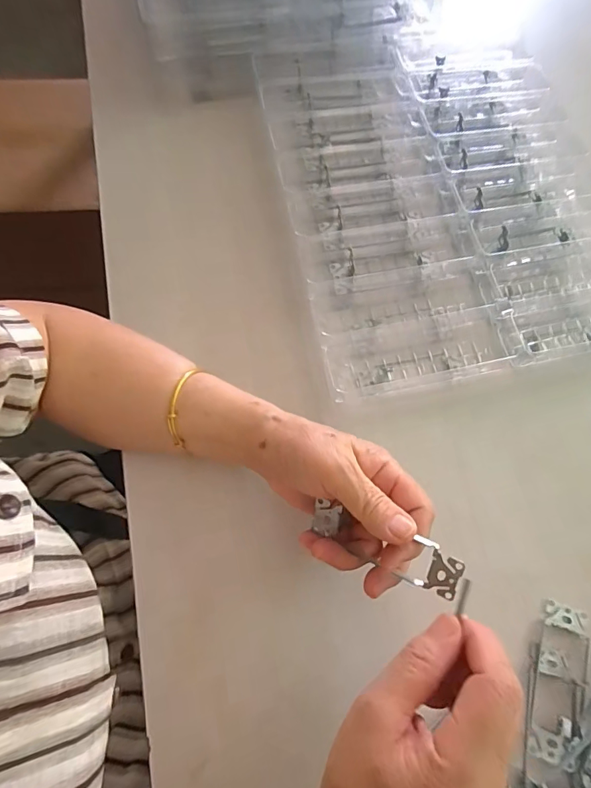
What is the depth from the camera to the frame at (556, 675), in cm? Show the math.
Edge pixels: (562, 605), (552, 767)
True size across the view ≈ 12.2 cm
Size in the image = √((562 - 552)² + (767 - 605)²) = 162 px
Focal length ≈ 430 px
Distance from the camera = focal length · true size / size in the image = 430 · 12.2 / 162 = 32.4 cm
